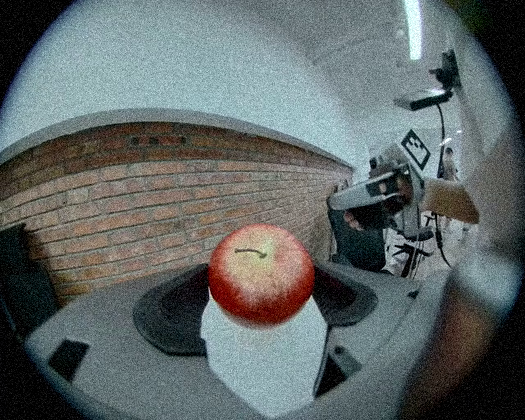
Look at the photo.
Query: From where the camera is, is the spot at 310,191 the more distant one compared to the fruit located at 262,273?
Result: Yep
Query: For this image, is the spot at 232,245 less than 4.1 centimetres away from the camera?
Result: Nope
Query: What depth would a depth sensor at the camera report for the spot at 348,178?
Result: 209.2 centimetres
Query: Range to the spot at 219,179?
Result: 53.8 centimetres
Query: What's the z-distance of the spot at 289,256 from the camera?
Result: 6.6 centimetres
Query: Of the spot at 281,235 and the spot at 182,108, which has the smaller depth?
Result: The spot at 281,235
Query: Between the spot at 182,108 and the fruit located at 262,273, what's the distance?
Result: 49.0 centimetres
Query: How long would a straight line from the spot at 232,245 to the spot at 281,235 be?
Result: 3.1 centimetres
